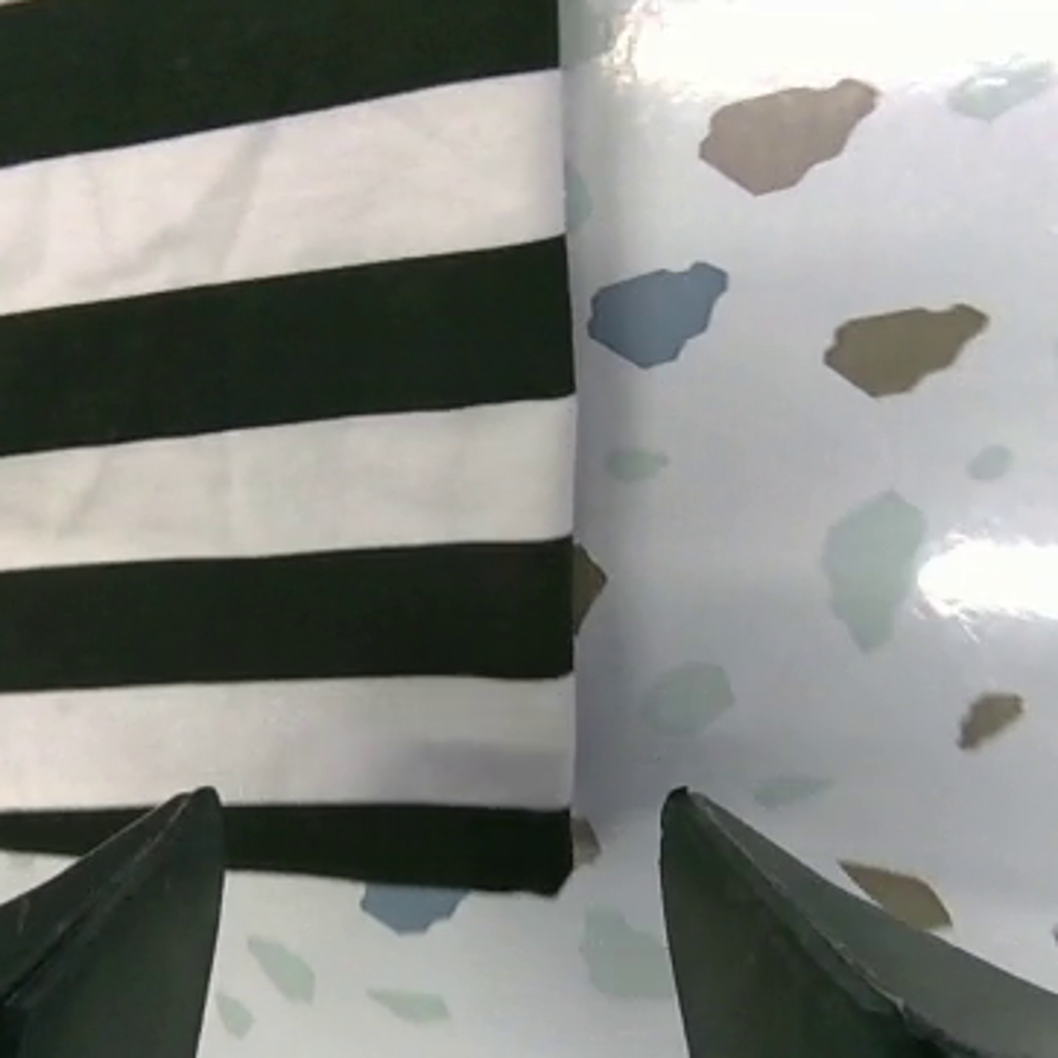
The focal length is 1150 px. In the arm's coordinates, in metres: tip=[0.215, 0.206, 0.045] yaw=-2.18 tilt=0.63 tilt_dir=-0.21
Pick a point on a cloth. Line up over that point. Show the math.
Cloth: at (33, 381)
Where the gripper would land: (481, 762)
Error right in the image ~ -0.067 m
Error up in the image ~ 0.054 m
Image right, in the arm's axes = (cos(yaw), sin(yaw)) = (cos(-2.18), sin(-2.18)) = (-0.572, -0.820)
Image up, in the arm's axes = (-sin(yaw), cos(yaw)) = (0.820, -0.572)
Move = error right * image right + error up * image up = -0.067 * (-0.572, -0.820) + 0.054 * (0.820, -0.572) = (0.083, 0.024) m
Target = tip + move = (0.215, 0.206) + (0.083, 0.024) = (0.298, 0.230) m
Distance to move = sqrt(0.083**2 + 0.024**2) = 0.086 m
Already lined up (within 0.02 m)? 0.086 >= 0.02, so no
